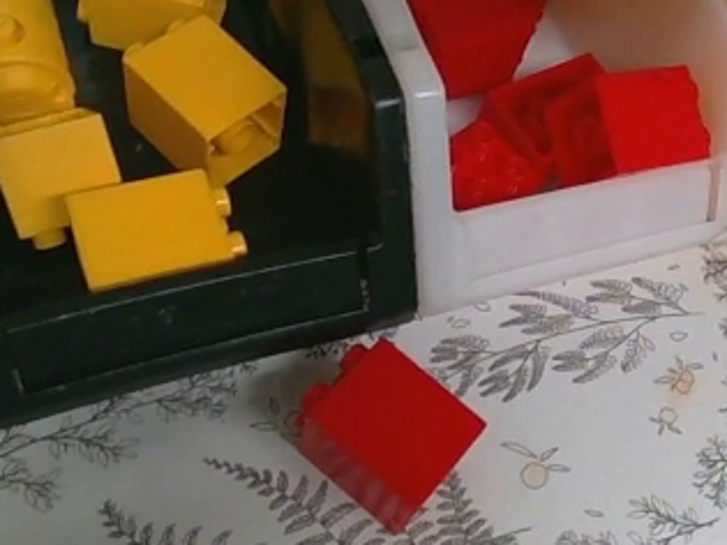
[request] Find the true width of the loose red brick at (x=391, y=428). Give it in cm. Tell me briefly.
[reply] 4.0 centimeters, roughly.
[request] Quick one: depth of the black bin at (x=148, y=326), in cm? Tell me briefly.
[reply] Looks like 22.6 centimeters.
